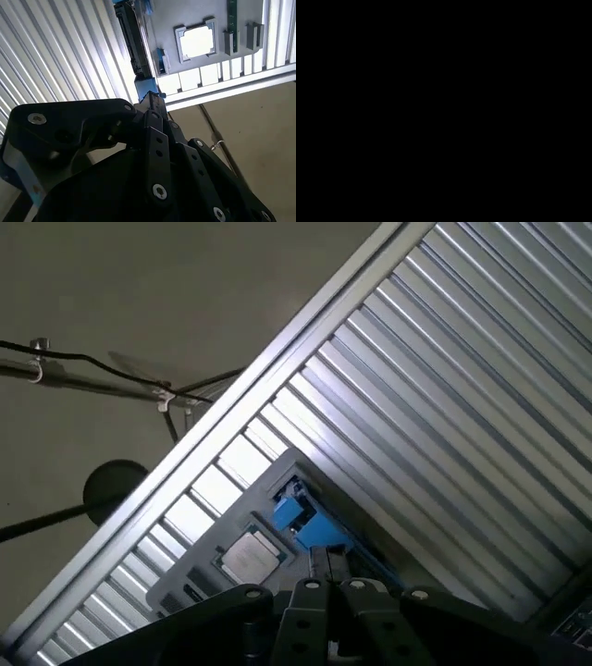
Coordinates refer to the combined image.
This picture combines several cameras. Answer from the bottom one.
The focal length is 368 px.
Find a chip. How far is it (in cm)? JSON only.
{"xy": [251, 557], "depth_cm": 33.2}
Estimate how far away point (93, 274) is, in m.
1.185
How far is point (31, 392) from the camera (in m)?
1.195
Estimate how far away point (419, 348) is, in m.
0.350
